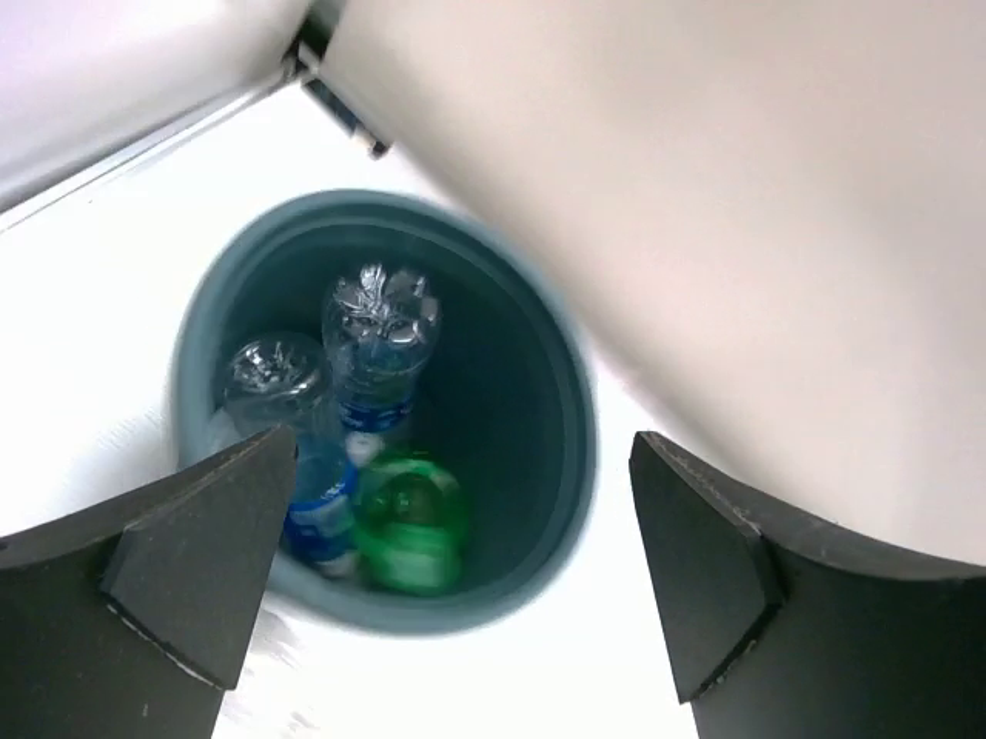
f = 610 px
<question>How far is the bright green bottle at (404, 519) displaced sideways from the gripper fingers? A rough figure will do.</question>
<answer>Left: 0.05 m</answer>
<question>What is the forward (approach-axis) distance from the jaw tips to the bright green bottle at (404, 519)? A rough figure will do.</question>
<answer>0.10 m</answer>
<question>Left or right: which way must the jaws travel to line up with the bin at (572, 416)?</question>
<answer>Right</answer>
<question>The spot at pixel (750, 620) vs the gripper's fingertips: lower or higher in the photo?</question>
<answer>Lower</answer>
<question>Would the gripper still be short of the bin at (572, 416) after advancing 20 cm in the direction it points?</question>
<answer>Nope</answer>
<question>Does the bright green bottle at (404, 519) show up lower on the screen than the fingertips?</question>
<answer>Yep</answer>
